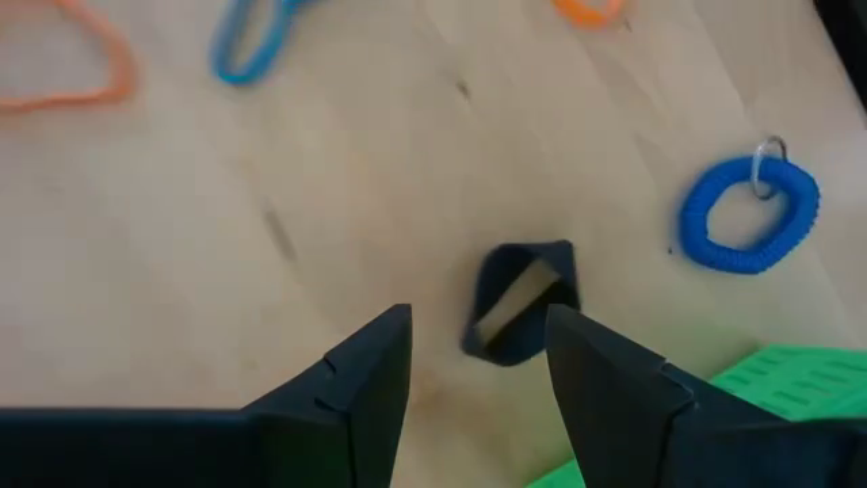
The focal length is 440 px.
Q: Give the horizontal direction the green tray @ x=802, y=381 has to move in to be centred in the image.
A: left
Q: To bring the green tray @ x=802, y=381 to the dark looped clip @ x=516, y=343, is the motion to the right or to the left in the image?
A: left
Q: Does forward motion of 2.6 inches put the gripper's fingertips on the far side of the point level with the green tray @ x=802, y=381? (yes/no)
A: yes
